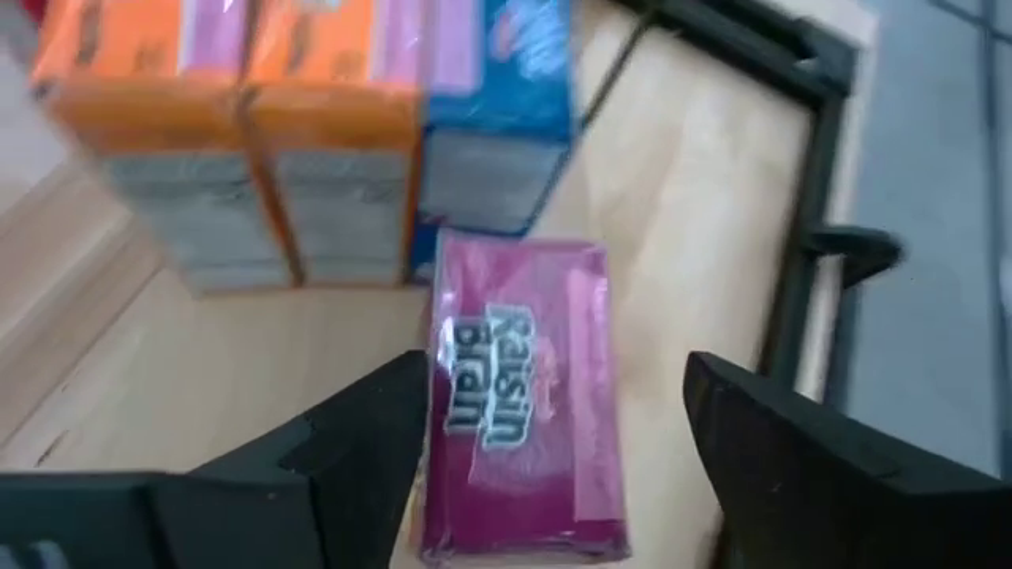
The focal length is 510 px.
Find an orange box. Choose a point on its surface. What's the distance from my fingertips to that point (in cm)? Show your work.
Where the fingertips would meet: at (557, 374), depth ≈ 10.9 cm
Orange box: at (332, 78), depth ≈ 12.7 cm
Forward = object depth − fingertip depth = 12.7 − 10.9 = 1.8 cm
Right of the fingertips ≈ -5.4 cm
Down from the fingertips ≈ -7.0 cm
Total distance = √(forward² + right² + down²) = √(1.8² + (-5.4)² + (-7.0)²) = 9.0 cm
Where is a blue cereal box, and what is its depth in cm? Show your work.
Pixel: (500, 127)
Edge pixels: (424, 135), (571, 146)
Size in the image = √((571 − 424)² + (146 − 135)²) = 147 px
Real size ≈ 4.0 cm
Distance = focal length × real size / size in the image = 510 × 4.0 / 147 = 13.9 cm
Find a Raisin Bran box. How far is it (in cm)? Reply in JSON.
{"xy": [525, 503], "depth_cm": 10.1}
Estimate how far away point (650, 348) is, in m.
0.304
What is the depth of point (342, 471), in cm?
6.4
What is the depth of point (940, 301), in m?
1.501
